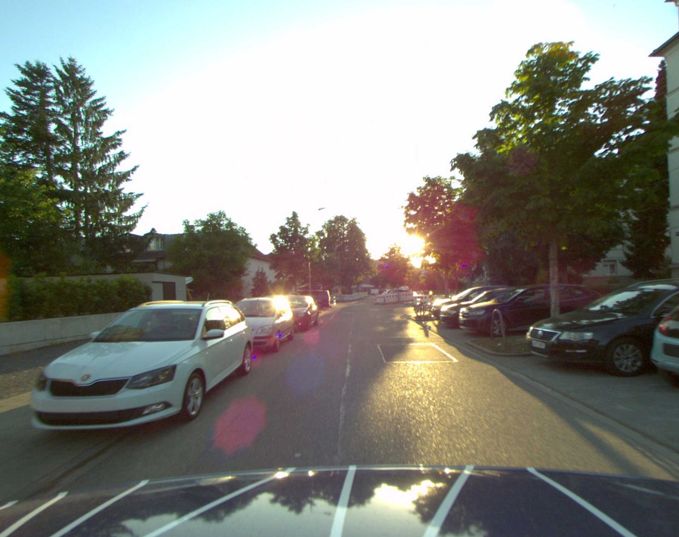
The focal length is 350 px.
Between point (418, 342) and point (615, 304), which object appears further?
point (418, 342)

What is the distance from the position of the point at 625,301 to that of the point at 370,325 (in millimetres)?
10929

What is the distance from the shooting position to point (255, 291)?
123 feet

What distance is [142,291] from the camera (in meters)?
16.4

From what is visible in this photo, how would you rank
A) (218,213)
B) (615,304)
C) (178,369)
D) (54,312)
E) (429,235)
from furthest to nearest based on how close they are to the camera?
1. (218,213)
2. (429,235)
3. (54,312)
4. (615,304)
5. (178,369)

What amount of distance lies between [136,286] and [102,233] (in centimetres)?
2092

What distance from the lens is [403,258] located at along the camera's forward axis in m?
40.9

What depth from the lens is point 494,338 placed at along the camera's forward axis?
9939 millimetres

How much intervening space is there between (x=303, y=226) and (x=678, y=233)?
23.5m

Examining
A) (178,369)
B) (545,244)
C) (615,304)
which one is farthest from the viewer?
(545,244)

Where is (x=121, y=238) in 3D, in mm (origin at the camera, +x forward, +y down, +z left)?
(33401, -2715, 20246)

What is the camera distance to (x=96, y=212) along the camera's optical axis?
92.6 ft

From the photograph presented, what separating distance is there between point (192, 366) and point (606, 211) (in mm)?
8501

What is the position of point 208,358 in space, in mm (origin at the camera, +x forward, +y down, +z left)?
(4948, 1288, 1868)

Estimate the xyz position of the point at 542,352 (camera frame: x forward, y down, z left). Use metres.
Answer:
(5.91, 1.49, -3.61)

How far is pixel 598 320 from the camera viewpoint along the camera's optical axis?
6.10 meters

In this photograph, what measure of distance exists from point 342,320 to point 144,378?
1639 cm

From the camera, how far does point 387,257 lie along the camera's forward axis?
1557 inches

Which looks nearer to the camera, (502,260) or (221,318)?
(221,318)

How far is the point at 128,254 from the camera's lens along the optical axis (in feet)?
113

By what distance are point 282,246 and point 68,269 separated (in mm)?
13529

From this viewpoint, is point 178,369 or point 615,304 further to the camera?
point 615,304

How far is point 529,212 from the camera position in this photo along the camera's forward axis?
6.79 m
